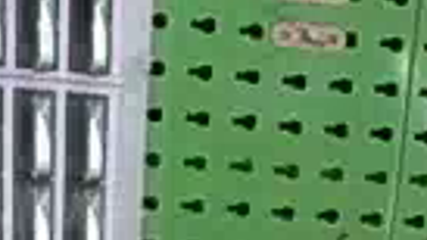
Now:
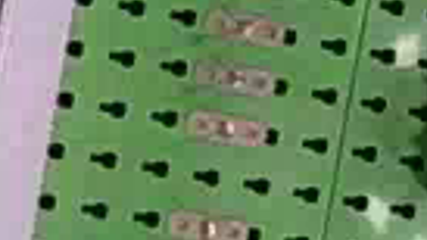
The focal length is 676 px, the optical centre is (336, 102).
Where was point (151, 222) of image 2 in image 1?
out of view
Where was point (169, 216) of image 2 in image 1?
out of view
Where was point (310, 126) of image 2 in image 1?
out of view
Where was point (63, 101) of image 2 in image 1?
out of view
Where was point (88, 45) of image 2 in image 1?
out of view
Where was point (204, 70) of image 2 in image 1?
out of view
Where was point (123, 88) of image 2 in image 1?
out of view
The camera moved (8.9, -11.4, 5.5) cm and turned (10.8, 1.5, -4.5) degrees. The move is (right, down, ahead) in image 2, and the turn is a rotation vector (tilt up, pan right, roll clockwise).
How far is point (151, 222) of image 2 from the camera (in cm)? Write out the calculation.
Same point in image 1: out of view, so can't triangulate
Depth by eye ≈ 68.4 cm
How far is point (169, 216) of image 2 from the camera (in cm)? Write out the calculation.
Same point in image 1: out of view, so can't triangulate
Depth by eye ≈ 67.2 cm
